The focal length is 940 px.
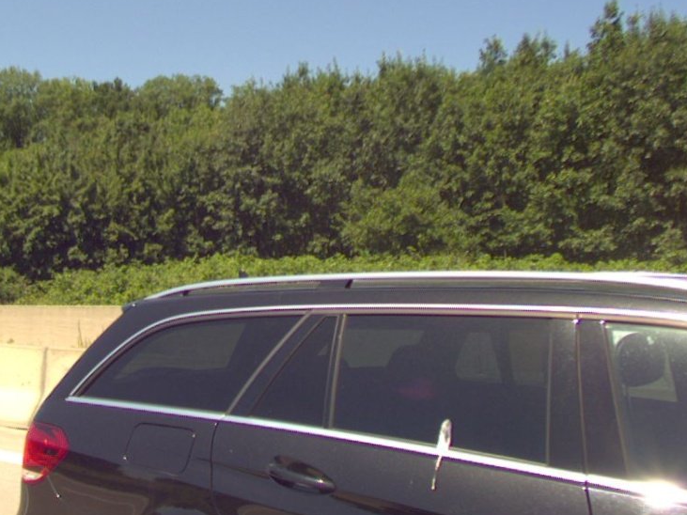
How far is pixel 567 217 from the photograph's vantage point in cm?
5015

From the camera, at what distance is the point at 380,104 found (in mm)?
57552

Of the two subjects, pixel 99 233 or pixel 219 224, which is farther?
pixel 219 224

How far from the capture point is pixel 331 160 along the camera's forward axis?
5737 cm

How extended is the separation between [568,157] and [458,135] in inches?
256

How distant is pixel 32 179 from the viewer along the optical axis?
178 ft

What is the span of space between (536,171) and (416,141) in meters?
7.41

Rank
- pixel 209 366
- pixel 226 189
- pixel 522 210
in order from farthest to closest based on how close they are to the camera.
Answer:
pixel 226 189, pixel 522 210, pixel 209 366

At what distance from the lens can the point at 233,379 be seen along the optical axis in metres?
4.88

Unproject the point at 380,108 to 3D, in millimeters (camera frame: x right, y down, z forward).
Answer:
(1923, -8536, 57265)

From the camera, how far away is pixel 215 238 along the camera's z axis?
6097 centimetres

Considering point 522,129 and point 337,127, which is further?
point 337,127

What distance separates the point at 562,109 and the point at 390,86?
9.80 meters

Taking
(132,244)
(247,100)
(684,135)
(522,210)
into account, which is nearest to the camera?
(684,135)

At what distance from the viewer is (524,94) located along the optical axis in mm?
55113

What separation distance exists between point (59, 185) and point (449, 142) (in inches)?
868

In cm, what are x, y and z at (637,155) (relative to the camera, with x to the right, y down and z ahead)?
(1357, -469, 4911)

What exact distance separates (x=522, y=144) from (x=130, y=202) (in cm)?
2366

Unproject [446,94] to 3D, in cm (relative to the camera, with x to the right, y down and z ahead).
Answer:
(572, -921, 5742)

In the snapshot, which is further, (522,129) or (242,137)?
(242,137)

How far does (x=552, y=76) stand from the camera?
55.5m

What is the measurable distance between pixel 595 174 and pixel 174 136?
100 ft

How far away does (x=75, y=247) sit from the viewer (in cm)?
5370
